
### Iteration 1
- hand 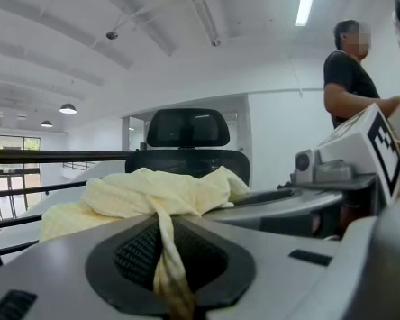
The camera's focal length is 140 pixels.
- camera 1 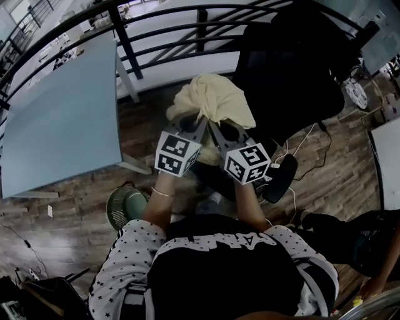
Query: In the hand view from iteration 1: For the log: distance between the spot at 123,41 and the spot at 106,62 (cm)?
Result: 97 cm
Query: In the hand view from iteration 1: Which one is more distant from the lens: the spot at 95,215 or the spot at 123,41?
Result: the spot at 123,41

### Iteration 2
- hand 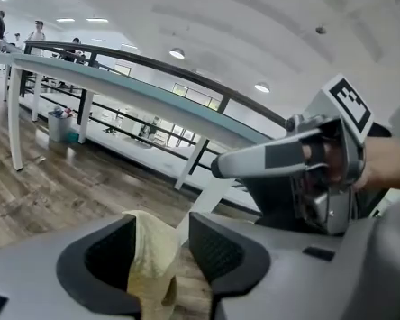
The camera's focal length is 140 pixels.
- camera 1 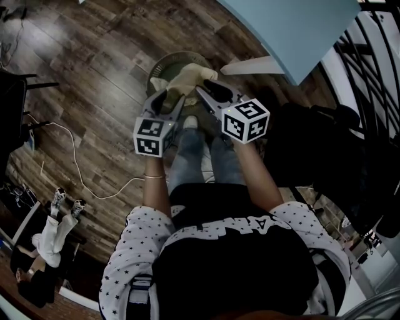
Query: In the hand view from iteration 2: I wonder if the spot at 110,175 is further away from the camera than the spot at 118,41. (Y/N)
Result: N
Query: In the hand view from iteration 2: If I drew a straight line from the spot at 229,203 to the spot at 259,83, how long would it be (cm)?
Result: 439 cm
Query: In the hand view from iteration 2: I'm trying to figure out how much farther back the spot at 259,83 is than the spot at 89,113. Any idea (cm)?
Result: 320 cm
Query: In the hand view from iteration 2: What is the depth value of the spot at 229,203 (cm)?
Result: 147 cm
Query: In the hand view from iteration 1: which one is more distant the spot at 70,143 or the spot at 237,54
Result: the spot at 70,143
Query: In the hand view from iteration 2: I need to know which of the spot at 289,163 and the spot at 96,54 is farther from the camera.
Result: the spot at 96,54
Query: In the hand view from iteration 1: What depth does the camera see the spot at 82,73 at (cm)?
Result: 270 cm
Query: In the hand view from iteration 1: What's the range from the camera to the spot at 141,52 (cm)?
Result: 275 cm
